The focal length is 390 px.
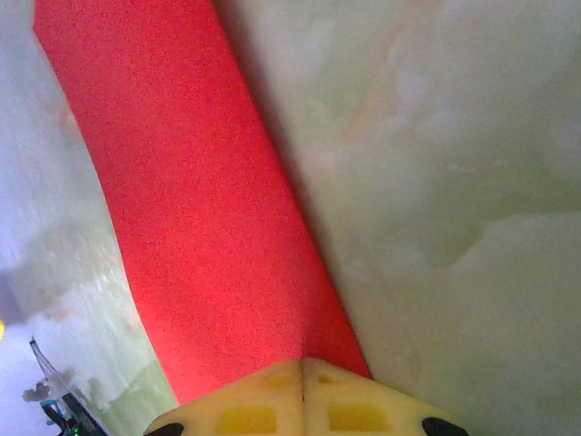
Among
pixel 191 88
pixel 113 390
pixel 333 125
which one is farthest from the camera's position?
pixel 113 390

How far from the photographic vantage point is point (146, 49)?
0.10 meters

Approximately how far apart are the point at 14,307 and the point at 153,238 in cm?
67.1

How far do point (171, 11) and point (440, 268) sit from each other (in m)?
0.07

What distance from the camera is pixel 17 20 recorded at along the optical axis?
0.504 feet

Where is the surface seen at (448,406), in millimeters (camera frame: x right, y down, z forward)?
(28, 33, 66)

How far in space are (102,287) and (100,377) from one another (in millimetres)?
141

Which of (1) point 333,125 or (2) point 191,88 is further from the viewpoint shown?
(2) point 191,88

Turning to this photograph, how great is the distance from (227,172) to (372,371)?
52mm

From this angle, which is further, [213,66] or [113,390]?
[113,390]

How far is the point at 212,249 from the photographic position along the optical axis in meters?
0.10

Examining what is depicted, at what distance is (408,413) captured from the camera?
0.212 feet

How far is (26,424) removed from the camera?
2.157 feet

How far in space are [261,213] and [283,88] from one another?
0.088 feet

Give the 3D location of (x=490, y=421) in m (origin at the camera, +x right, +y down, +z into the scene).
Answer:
(0.032, 0.033, 0.061)

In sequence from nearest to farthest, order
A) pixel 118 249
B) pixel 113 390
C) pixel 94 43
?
pixel 94 43, pixel 118 249, pixel 113 390

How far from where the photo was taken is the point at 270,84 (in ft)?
0.23

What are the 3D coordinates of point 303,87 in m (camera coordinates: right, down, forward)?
(0.002, -0.022, 0.066)

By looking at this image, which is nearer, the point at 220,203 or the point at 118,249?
the point at 220,203

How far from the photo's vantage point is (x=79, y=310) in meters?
0.27

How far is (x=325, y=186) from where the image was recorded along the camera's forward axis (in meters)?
0.07

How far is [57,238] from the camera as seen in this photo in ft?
0.78

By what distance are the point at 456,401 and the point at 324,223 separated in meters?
0.04
